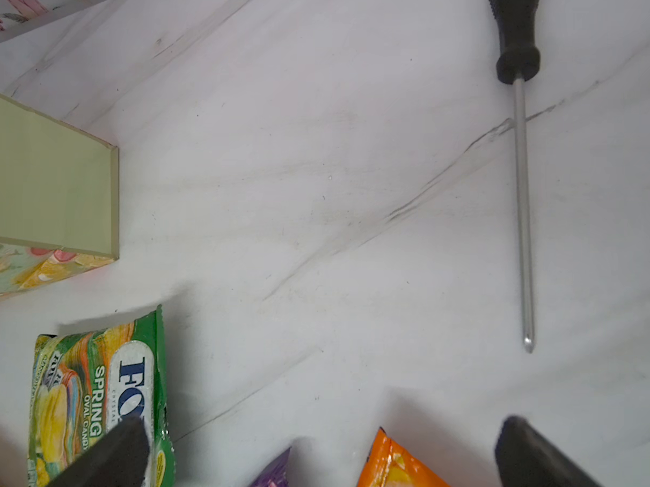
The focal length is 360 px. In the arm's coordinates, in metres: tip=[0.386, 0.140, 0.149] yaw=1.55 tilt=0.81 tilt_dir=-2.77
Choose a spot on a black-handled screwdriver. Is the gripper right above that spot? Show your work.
Black-handled screwdriver: pixel (516, 11)
Going straight down, the gripper lands at: (399, 380)
Error right in the image ≈ 0.087 m
Error up in the image ≈ 0.200 m
Image right, in the arm's axes = (cos(yaw), sin(yaw)) = (cos(1.55), sin(1.55)) = (0.021, 1.000)
Image up, in the arm's axes = (-sin(yaw), cos(yaw)) = (-1.000, 0.021)
Move = error right × image right + error up × image up = 0.087 × (0.021, 1.000) + 0.200 × (-1.000, 0.021) = (-0.198, 0.091) m
Goal = tip + move = (0.386, 0.140) + (-0.198, 0.091) = (0.188, 0.231) m
Length of the move = √((-0.198)² + 0.091²) = 0.218 m
Lined up (within 0.02 m)? 0.218 ≥ 0.02, so no
